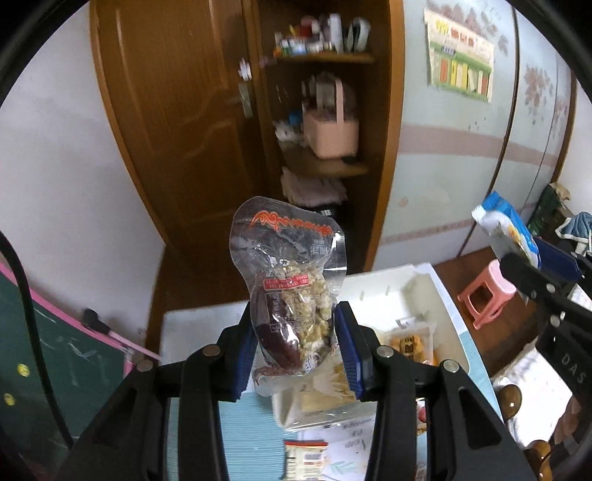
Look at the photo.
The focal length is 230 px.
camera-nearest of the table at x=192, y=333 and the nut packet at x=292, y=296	The nut packet.
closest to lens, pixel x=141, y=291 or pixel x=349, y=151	Pixel x=349, y=151.
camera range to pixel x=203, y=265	1427 mm.
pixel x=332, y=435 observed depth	281 mm.
